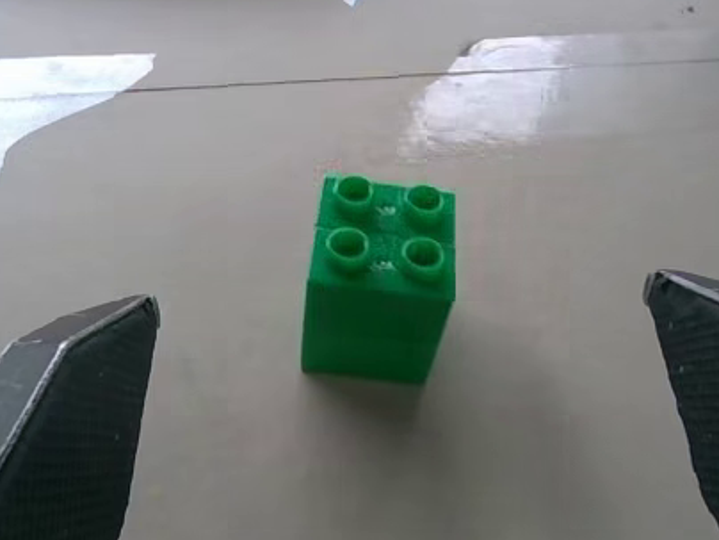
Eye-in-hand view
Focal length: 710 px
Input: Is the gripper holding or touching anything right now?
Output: No, its jaws are open and aren't touching anything that can be seen.
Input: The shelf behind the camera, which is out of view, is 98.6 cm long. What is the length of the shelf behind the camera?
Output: 98.6 cm
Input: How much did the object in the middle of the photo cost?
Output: I can't tell its price from a photo.
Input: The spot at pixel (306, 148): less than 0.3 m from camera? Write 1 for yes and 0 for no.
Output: 1
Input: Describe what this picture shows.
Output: A green toy block with four round studs on top stands on a greyish-beige surface with shiny light patches, and dark gripper fingers show at the left and right edges.
